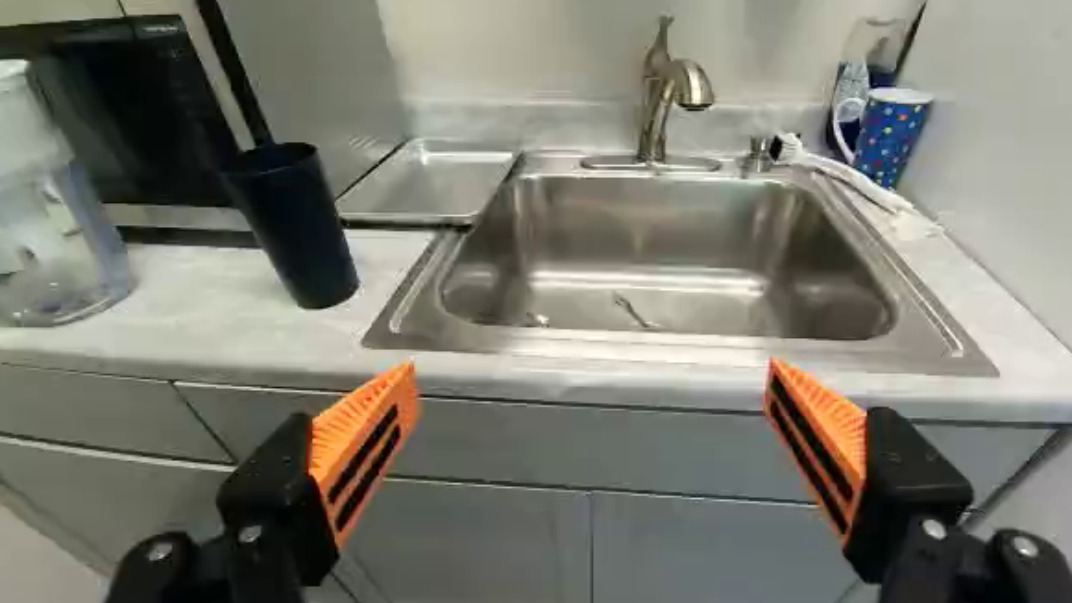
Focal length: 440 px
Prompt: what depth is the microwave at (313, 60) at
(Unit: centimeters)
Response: 54 cm

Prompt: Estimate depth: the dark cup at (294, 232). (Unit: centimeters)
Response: 41 cm

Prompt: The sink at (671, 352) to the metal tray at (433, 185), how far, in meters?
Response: 0.48 m

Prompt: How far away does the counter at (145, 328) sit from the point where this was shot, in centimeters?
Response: 45 cm

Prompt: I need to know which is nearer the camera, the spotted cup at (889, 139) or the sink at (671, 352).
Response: the sink

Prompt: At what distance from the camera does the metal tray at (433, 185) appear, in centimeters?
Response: 69 cm

